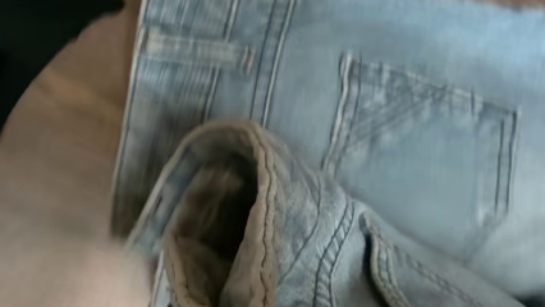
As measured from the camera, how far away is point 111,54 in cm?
19.4

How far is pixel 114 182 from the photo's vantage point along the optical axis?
21.1cm

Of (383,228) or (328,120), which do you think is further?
(383,228)

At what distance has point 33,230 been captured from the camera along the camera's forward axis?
20.8 centimetres

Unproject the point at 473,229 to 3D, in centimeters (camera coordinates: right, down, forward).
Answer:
(12.0, 4.6, 26.3)

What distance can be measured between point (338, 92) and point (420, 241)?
0.108 metres

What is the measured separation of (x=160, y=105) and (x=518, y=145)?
0.203 meters

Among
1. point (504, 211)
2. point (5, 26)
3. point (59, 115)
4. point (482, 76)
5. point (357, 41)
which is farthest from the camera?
point (504, 211)

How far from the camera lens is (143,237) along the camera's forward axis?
0.216 metres

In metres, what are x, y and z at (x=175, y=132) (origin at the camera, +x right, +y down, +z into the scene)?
(-0.049, -0.011, 0.206)

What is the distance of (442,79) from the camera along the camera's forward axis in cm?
23.3

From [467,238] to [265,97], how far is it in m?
0.154

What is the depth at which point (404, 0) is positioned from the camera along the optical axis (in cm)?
21.8

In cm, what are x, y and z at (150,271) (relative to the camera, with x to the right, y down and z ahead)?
(-7.0, 6.8, 22.9)

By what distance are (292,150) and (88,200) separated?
0.111 metres

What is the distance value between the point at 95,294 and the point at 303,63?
0.172 metres

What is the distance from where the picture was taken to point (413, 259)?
0.839ft

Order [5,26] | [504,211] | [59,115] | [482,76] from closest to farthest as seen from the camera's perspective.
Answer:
1. [5,26]
2. [59,115]
3. [482,76]
4. [504,211]

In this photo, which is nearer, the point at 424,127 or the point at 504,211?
the point at 424,127

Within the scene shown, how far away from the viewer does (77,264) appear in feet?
0.716

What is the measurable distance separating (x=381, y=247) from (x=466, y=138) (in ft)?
0.251

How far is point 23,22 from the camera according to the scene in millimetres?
164

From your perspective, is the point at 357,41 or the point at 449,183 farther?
the point at 449,183
